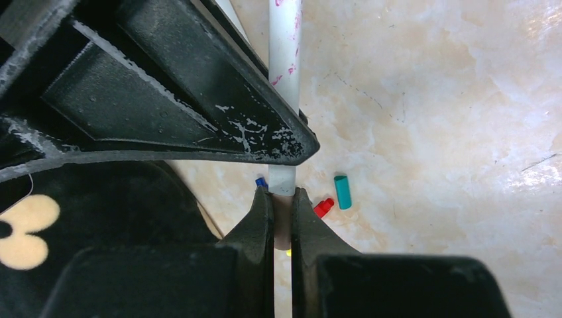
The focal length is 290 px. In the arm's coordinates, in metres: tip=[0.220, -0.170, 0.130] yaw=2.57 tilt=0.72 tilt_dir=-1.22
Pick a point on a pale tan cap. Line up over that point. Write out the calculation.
Pale tan cap: pixel (283, 218)
Spot straight below the gripper: (369, 129)
Offset right in the image ≈ 0.011 m, after correcting for the viewing angle (in raw pixels, the point is left of the landing spot)
Offset up in the image ≈ 0.000 m
Image right, in the arm's axes = (cos(yaw), sin(yaw)) = (cos(2.57), sin(2.57)) = (-0.841, 0.541)
Image up, in the arm's axes = (-sin(yaw), cos(yaw)) = (-0.541, -0.841)
Move = offset right × image right + offset up × image up = 0.011 × (-0.841, 0.541) + 0.000 × (-0.541, -0.841) = (-0.009, 0.006) m
Target = tip + move = (0.220, -0.170) + (-0.009, 0.006) = (0.211, -0.164) m
Distance to move = √((-0.009)² + 0.006²) = 0.011 m
Lined up before moving (within 0.02 m)? 0.011 < 0.02, so yes
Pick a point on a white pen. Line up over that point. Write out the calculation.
White pen: pixel (284, 80)
Spot straight below the gripper: (369, 129)
Offset right in the image ≈ 0.007 m, after correcting for the viewing angle (in raw pixels, the point is left of the landing spot)
Offset up in the image ≈ 0.061 m
Image right, in the arm's axes = (cos(yaw), sin(yaw)) = (cos(2.57), sin(2.57)) = (-0.841, 0.541)
Image up, in the arm's axes = (-sin(yaw), cos(yaw)) = (-0.541, -0.841)
Move = offset right × image right + offset up × image up = 0.007 × (-0.841, 0.541) + 0.061 × (-0.541, -0.841) = (-0.039, -0.048) m
Target = tip + move = (0.220, -0.170) + (-0.039, -0.048) = (0.181, -0.218) m
Distance to move = √((-0.039)² + (-0.048)²) = 0.062 m
Lined up before moving (within 0.02 m)? 0.062 ≥ 0.02, so no
